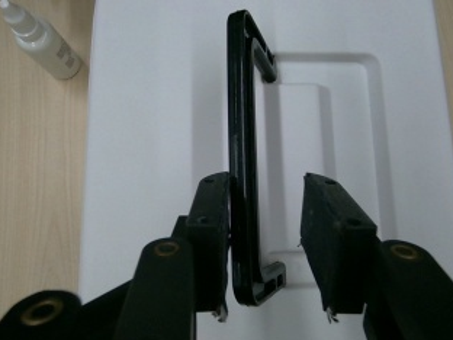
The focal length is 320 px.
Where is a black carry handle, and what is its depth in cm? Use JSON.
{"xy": [259, 281], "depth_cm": 9.2}
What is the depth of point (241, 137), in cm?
9.7
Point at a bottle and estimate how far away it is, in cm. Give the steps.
Pixel: (41, 42)
Edges: (24, 50), (50, 25)
Size in the image = sqrt((50 - 24)**2 + (50 - 25)**2) = 36 px
Physical size ~ 2.9 cm
Distance from the camera = focal length * physical size / size in the image = 320 * 2.9 / 36 = 25.8 cm
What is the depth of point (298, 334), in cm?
13.5
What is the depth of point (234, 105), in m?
0.101
